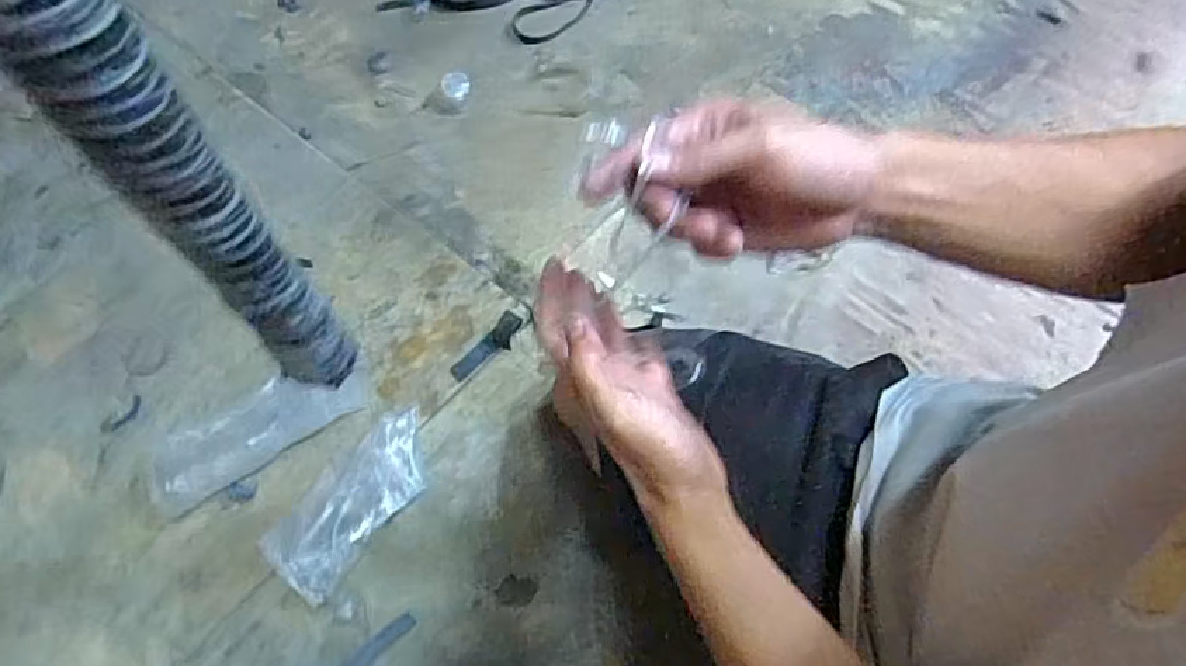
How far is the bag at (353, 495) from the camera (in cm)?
82.1
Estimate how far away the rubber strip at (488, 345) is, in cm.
91.0
